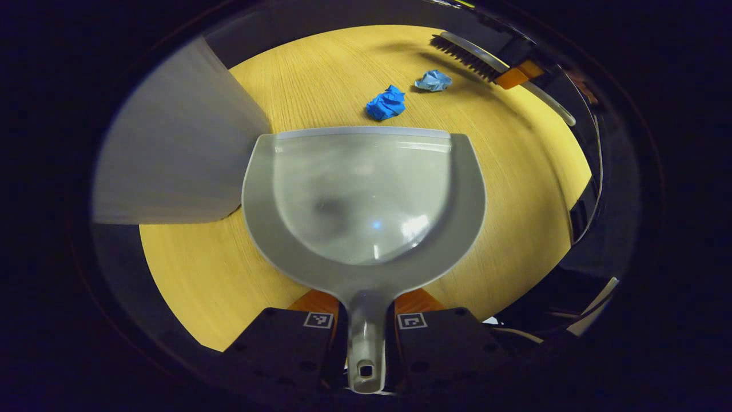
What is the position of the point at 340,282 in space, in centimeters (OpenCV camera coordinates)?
(-2.1, 5.8, 12.0)

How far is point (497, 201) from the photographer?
0.598 feet

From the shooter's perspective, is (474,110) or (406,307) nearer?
(406,307)

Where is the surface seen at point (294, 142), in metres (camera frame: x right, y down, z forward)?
(-0.070, -0.071, 0.152)

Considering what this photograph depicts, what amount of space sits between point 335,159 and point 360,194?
1.65 inches

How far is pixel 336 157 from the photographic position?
0.156 meters

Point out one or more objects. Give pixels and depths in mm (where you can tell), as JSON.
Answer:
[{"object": "desk", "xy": [189, 268]}, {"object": "dustpan", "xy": [363, 194], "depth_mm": 156}]

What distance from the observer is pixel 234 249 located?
180mm

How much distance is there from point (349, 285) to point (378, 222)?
0.063 metres

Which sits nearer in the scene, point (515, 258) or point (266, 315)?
point (266, 315)

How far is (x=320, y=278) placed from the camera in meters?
0.121

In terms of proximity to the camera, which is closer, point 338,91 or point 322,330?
point 322,330

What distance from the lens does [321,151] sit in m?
0.155

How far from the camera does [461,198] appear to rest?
5.80 inches

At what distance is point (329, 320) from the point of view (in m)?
0.073

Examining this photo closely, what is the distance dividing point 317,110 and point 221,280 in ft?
0.946

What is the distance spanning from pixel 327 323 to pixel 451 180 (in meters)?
0.157

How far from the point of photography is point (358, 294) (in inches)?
4.32
